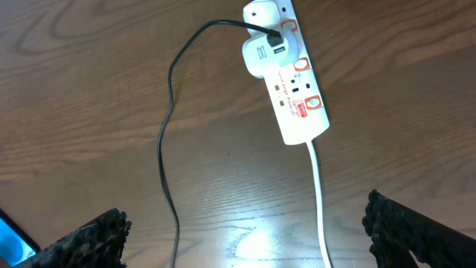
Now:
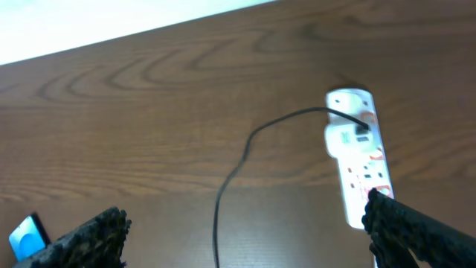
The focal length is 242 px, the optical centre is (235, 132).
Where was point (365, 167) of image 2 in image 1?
[292, 81]
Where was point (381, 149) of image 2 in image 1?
[306, 58]
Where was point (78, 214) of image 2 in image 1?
[33, 193]
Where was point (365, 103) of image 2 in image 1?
[283, 9]
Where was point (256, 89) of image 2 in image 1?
[172, 21]
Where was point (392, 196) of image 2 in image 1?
[322, 105]
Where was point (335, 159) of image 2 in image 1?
[263, 79]
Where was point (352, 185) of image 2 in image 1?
[281, 103]
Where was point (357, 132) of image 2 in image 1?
[272, 44]
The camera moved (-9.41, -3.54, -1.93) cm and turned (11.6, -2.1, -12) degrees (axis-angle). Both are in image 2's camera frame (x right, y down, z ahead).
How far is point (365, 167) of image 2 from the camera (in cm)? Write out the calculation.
Same point in image 1: (292, 81)
Lens distortion: small
With the camera's turn undone = (292, 81) rotated by (-11.6, 2.1, 12) degrees = (305, 144)
Disparity in x = 305 - 365 = -60 px
Pixels from centre = 305 - 235 = 70 px
Depth = (focal length * move right - pixels from centre * move ahead) / disparity = (242 * (-9.41) - 70 * (-1.93)) / (-60) = (-2277.22 - (-135.1)) / (-60) = -2142.12 / (-60) = 35.7 cm
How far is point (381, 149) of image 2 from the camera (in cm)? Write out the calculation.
Same point in image 1: (306, 58)
Lens distortion: small
With the camera's turn undone = (306, 58) rotated by (-11.6, 2.1, 12) degrees = (322, 125)
Disparity in x = 322 - 381 = -59 px
Pixels from centre = 322 - 235 = 87 px
Depth = (focal length * move right - pixels from centre * move ahead) / disparity = (242 * (-9.41) - 87 * (-1.93)) / (-59) = (-2277.22 - (-167.91)) / (-59) = -2109.31 / (-59) = 35.8 cm
